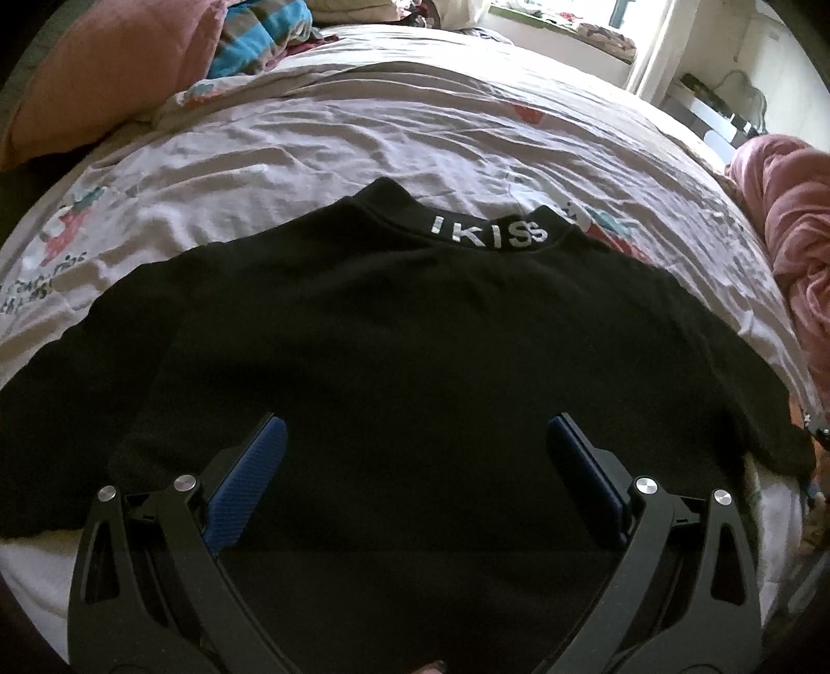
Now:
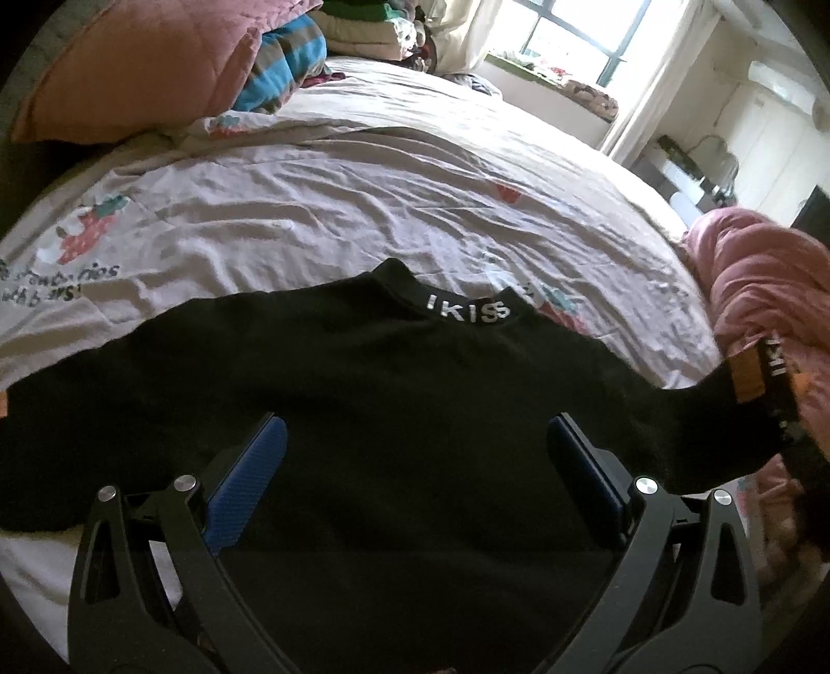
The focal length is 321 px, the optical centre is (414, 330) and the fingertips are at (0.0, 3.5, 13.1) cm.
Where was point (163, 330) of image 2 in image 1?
[114, 305]
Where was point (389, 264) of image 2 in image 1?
[377, 185]
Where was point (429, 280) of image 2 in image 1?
[435, 203]
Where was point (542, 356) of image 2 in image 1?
[597, 289]
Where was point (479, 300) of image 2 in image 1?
[504, 219]
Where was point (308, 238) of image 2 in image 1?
[281, 178]
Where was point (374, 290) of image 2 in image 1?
[354, 218]
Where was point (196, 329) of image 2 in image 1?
[144, 299]
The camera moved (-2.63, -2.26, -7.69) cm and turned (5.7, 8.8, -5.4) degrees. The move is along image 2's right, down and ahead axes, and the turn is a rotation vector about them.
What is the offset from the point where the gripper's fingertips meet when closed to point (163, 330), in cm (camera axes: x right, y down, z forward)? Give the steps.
In image 1: (114, 305)
Lens distortion: too large to triangulate
Depth ≈ 18.3 cm
Right of the camera ≈ -18.5 cm
Down from the camera ≈ 0.0 cm
From the fingertips = (right, down, depth) − fingertips = (-18.5, 0.0, 18.3) − (0.0, 3.5, 13.1) = (-18.5, -3.5, 5.2) cm
If I closed now, would that point be between the fingertips? no
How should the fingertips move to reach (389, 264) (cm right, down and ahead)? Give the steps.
In image 1: (377, 185)
Lens distortion: too large to triangulate
Depth ≈ 27.7 cm
Right of the camera = (x − centre x) × depth / focal length = (389 − 414) × 27.7 / 321 = -2.2 cm
Down from the camera = (y − centre y) × depth / focal length = (264 − 330) × 27.7 / 321 = -5.7 cm
From the fingertips = (right, down, depth) − fingertips = (-2.2, -5.7, 27.7) − (0.0, 3.5, 13.1) = (-2.2, -9.2, 14.6) cm
If I closed now, would that point be between the fingertips? no
